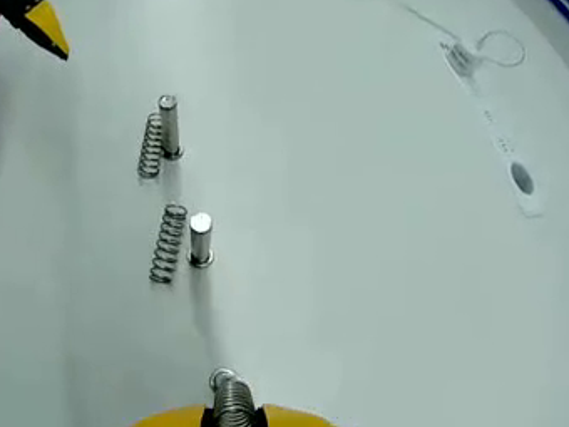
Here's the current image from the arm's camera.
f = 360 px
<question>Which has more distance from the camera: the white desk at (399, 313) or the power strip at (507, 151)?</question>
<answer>Of the power strip at (507, 151) and the white desk at (399, 313), the one farther from the camera is the power strip.</answer>
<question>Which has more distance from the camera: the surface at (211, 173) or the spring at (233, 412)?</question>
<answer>Of the spring at (233, 412) and the surface at (211, 173), the one farther from the camera is the surface at (211, 173).</answer>
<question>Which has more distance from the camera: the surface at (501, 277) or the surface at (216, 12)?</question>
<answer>Of the surface at (216, 12) and the surface at (501, 277), the one farther from the camera is the surface at (216, 12).</answer>
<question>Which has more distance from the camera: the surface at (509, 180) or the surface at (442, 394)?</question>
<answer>Of the surface at (442, 394) and the surface at (509, 180), the one farther from the camera is the surface at (509, 180).</answer>
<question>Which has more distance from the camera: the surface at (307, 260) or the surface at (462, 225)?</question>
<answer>Of the surface at (462, 225) and the surface at (307, 260), the one farther from the camera is the surface at (462, 225).</answer>
